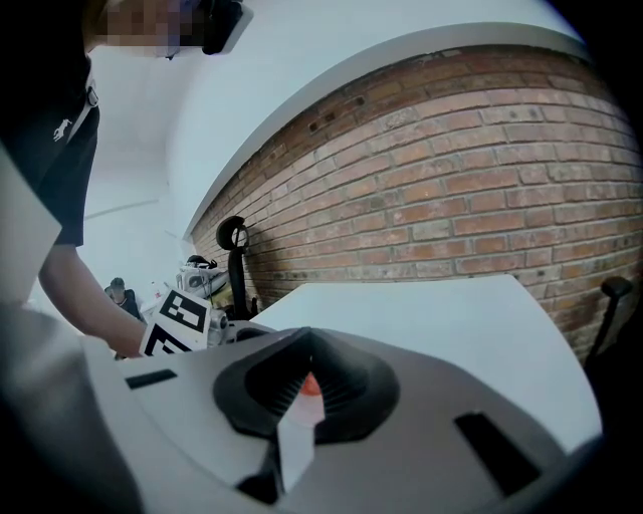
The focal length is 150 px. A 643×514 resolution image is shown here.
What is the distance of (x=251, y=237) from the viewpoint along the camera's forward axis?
2.772 ft

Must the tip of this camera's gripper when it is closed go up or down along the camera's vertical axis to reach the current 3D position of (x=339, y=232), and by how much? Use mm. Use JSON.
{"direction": "up", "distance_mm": 136}

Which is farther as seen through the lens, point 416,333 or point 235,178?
point 235,178

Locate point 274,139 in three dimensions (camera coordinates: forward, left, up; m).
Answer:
(0.552, 0.202, 0.507)

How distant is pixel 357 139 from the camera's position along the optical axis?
0.400m

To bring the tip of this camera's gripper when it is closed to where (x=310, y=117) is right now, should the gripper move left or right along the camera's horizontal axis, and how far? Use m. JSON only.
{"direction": "left", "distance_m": 0.031}

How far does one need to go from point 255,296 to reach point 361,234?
0.885m

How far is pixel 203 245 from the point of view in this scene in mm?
1436

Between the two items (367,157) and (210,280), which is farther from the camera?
(210,280)

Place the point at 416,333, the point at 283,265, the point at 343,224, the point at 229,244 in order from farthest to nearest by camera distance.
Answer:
1. the point at 283,265
2. the point at 229,244
3. the point at 343,224
4. the point at 416,333

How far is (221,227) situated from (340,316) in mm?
573

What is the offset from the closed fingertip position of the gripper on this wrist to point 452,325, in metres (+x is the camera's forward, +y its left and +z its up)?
(0.123, -0.265, -0.085)

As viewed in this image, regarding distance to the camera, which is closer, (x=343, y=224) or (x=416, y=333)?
(x=416, y=333)

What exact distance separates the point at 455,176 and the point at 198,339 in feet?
1.924

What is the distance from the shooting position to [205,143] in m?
0.644

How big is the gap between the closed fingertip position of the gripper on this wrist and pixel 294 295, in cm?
51.7

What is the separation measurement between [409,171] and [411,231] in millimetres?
172

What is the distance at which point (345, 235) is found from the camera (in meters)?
0.528

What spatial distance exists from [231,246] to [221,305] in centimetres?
57.1

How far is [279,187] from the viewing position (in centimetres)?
62.0

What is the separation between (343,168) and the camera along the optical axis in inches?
18.02

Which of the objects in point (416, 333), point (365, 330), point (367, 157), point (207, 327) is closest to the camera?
point (207, 327)

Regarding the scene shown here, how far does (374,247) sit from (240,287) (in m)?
0.543

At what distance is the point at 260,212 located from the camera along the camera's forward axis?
73.7cm

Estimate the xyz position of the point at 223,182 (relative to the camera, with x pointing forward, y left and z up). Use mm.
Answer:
(739, 561, 423)

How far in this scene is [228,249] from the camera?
0.610 metres

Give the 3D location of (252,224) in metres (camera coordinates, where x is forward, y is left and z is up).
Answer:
(0.804, 0.385, 0.176)
